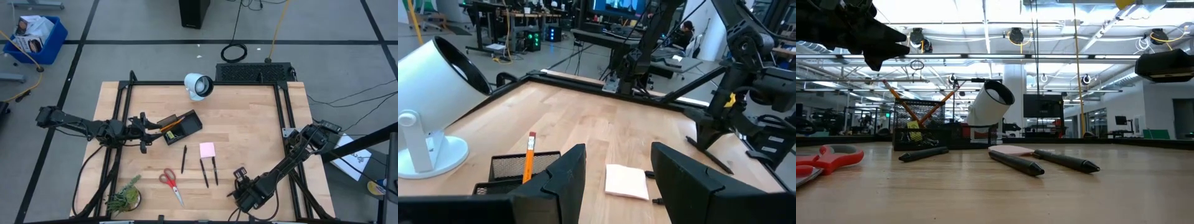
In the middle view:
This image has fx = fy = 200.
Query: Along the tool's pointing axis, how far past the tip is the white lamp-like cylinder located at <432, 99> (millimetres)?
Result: Approx. 156 mm.
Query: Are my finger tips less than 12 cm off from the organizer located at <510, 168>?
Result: nope
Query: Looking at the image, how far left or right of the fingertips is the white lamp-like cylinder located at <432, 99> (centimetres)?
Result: Looks like 23 cm left.
